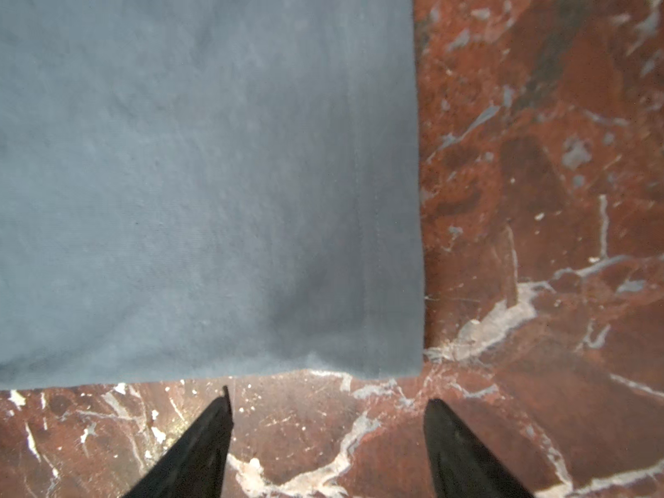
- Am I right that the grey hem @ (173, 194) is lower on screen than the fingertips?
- No.
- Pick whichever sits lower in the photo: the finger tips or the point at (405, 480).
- In the photo, the point at (405, 480) appears lower than the finger tips.
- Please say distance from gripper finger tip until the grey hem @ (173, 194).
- Close to 9.2 centimetres.
